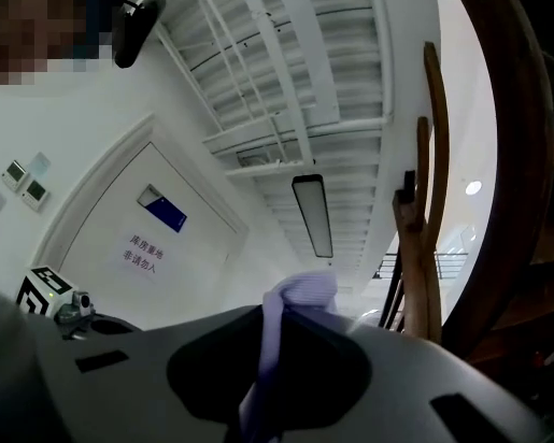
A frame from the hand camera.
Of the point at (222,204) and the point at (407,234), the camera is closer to the point at (407,234).
